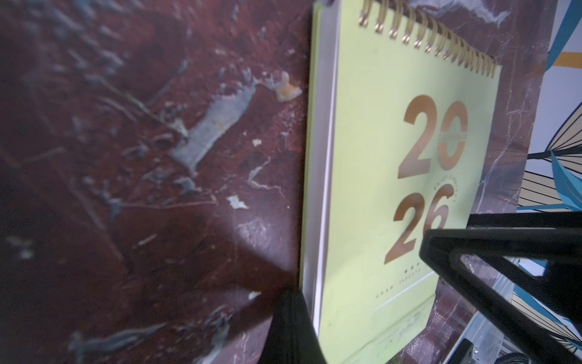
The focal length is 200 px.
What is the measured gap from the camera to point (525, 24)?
0.572 ft

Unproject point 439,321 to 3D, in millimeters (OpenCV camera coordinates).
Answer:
(167, 147, 227)

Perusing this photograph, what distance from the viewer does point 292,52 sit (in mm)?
73

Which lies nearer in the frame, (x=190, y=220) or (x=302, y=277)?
(x=190, y=220)

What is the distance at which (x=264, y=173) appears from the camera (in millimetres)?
78

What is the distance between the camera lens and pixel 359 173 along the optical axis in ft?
0.28

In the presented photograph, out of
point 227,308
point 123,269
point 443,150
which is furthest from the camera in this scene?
point 443,150

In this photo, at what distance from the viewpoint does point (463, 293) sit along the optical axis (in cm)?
8.9

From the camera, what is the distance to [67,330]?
0.187ft

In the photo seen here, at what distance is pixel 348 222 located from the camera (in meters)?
0.09

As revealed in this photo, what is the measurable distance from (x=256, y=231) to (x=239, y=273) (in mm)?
17

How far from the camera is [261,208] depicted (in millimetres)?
81

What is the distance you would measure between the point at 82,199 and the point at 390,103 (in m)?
0.11

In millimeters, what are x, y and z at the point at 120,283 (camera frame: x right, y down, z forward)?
(-51, 29, 61)

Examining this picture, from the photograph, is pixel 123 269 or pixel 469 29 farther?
pixel 469 29

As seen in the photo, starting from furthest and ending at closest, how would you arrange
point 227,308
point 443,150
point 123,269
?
point 443,150 → point 227,308 → point 123,269

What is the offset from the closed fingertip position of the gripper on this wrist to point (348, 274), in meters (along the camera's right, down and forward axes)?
(0.028, -0.009, 0.001)

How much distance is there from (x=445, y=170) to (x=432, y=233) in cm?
4.2

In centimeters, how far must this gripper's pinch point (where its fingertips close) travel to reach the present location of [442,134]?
11.0

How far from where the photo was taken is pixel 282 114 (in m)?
0.08

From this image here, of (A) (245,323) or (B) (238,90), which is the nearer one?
(B) (238,90)

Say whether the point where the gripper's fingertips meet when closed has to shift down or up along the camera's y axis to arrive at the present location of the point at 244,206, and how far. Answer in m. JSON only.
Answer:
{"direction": "up", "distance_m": 0.041}

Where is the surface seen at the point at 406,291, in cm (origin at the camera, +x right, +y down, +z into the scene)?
(7.9, 6.9, 13.7)

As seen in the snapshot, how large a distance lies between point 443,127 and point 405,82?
0.04 meters

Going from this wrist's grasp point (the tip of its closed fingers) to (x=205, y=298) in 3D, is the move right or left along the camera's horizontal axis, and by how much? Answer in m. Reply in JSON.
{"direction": "left", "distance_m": 0.032}

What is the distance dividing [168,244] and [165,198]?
1.5 cm

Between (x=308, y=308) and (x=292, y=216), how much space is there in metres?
0.04
